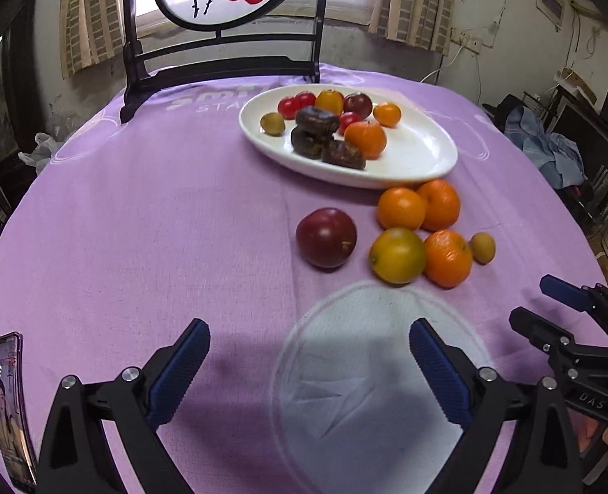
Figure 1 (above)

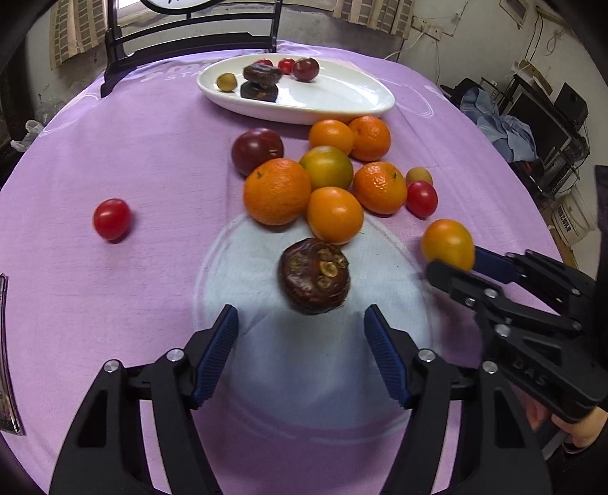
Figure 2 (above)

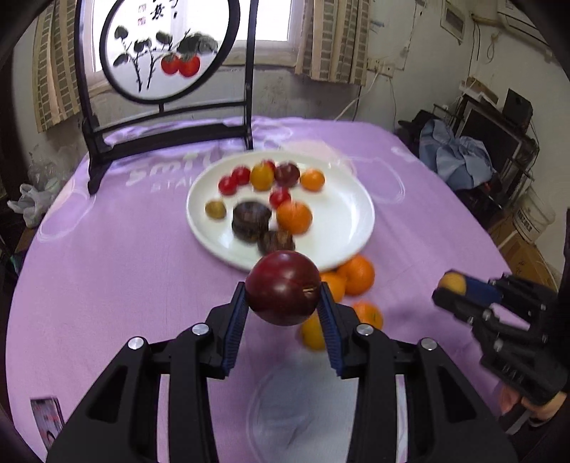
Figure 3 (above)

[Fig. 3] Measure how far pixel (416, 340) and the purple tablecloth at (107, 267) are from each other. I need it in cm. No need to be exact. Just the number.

39

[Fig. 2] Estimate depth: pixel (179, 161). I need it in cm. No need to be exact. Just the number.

17

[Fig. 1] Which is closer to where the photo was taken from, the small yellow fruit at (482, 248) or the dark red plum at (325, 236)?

dark red plum

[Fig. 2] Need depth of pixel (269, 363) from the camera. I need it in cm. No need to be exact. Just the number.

11

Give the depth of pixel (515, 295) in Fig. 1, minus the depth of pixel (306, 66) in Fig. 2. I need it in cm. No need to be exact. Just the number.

-9

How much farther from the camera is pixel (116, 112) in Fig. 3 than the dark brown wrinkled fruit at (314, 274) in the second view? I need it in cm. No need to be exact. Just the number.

59

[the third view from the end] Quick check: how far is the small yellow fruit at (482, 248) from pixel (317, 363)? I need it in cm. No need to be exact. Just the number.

17

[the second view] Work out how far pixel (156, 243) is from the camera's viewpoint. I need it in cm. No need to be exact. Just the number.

13

